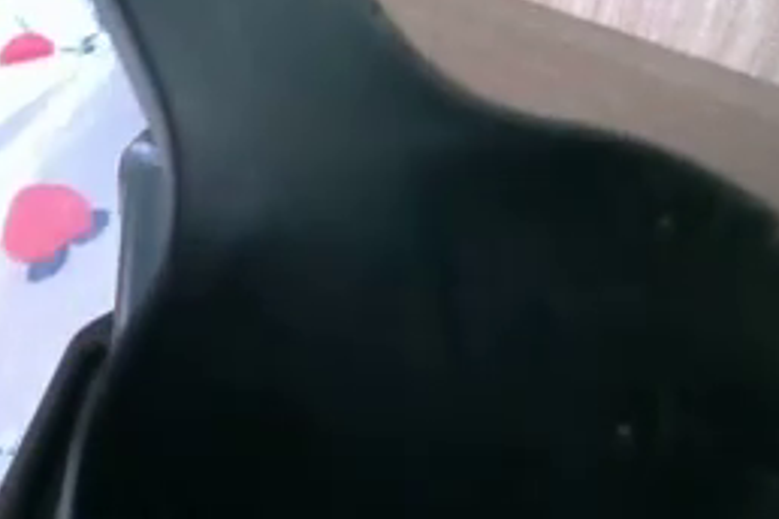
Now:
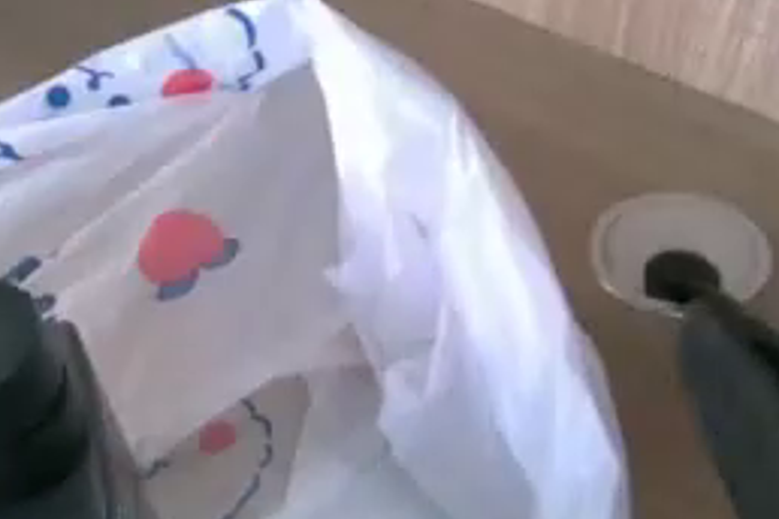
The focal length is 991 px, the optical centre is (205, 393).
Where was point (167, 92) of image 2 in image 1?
[5, 60]
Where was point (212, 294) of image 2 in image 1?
[83, 269]
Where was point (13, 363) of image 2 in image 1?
moved
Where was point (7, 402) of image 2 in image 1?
moved
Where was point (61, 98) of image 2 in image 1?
out of view
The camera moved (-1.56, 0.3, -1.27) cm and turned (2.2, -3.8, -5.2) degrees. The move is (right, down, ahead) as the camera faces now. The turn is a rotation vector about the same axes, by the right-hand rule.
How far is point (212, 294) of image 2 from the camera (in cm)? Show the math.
In image 1: (83, 269)
Lens distortion: small
With the camera's turn undone = (83, 269) rotated by (-2.2, 3.8, 5.2) degrees = (159, 301)
Shift in x = 159 - 212 = -53 px
Pixels from centre = 159 - 205 = -46 px
Depth = (focal length * move right - pixels from centre * move ahead) / shift = (991 * (-1.56) - (-46) * (-1.27)) / (-53) = (-1545.96 - 58.42) / (-53) = -1604.38 / (-53) = 30.3 cm
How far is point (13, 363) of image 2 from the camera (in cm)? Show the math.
In image 1: it moved, so can't triangulate
Estimated depth ~ 19.2 cm
